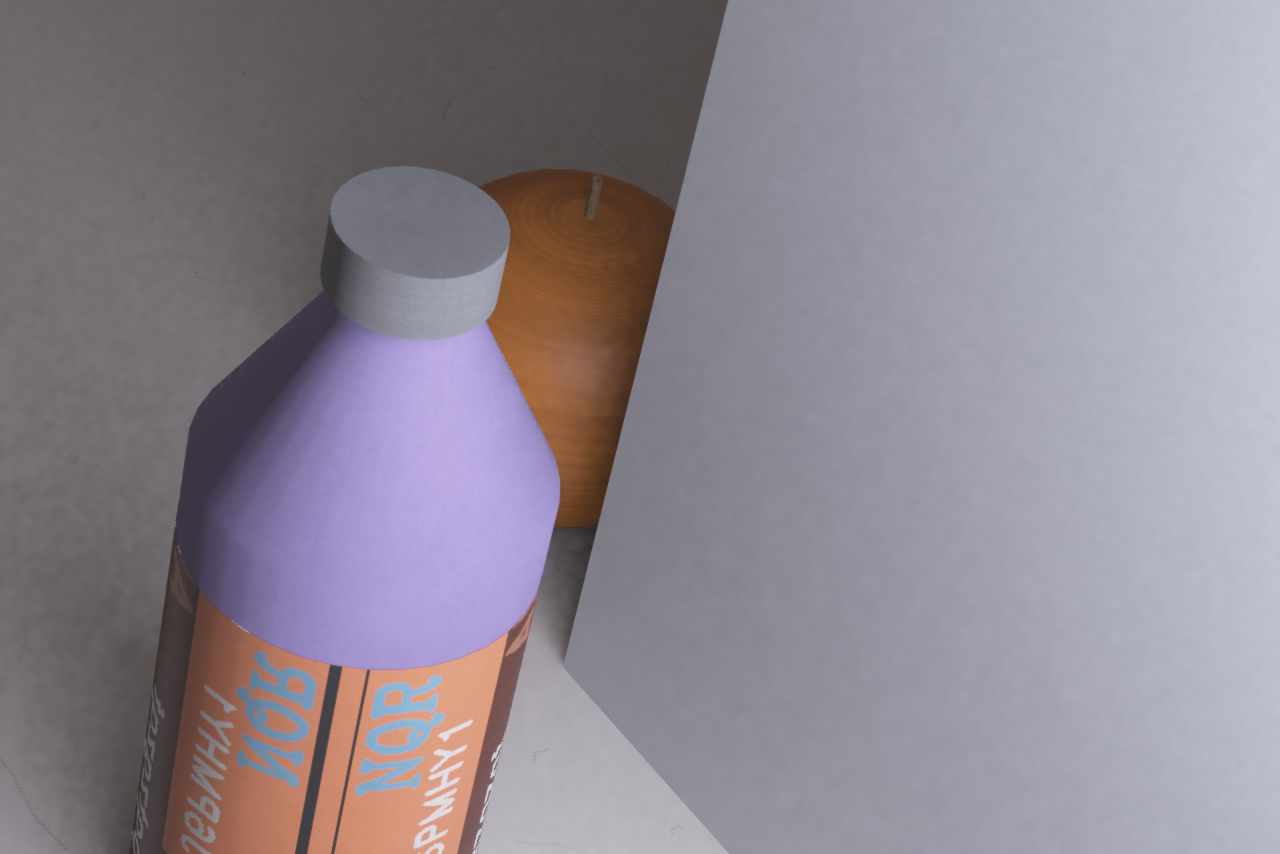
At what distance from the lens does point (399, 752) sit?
596 mm

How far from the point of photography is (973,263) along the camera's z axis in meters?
0.595

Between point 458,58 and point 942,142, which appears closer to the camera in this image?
point 942,142

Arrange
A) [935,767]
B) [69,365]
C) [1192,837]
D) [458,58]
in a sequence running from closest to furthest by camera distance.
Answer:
1. [1192,837]
2. [935,767]
3. [69,365]
4. [458,58]

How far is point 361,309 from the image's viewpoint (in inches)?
21.82

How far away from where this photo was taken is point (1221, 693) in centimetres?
57.4

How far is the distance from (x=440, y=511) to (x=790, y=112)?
0.360 ft

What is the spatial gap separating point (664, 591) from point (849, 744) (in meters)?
0.059

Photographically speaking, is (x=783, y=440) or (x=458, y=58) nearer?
(x=783, y=440)

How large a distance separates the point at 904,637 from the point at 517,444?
0.100 m

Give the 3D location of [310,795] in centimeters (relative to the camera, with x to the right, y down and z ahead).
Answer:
(-5.8, 6.5, 60.0)

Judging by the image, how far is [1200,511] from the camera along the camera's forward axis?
22.27 inches

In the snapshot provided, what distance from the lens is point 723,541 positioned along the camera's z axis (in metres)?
0.680

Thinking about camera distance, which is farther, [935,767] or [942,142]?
[935,767]

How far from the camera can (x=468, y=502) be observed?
22.49 inches

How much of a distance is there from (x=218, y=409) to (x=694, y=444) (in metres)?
0.126

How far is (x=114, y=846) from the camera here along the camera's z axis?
67.9 centimetres

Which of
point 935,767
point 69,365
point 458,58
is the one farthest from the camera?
point 458,58

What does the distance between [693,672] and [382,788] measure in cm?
11.6

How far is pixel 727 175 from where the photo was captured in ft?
2.116

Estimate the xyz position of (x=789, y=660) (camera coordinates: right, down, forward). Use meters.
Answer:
(0.030, 0.046, 0.673)

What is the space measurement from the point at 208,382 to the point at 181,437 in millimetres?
21

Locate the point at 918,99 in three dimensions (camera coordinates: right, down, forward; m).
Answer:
(0.049, -0.057, 0.594)
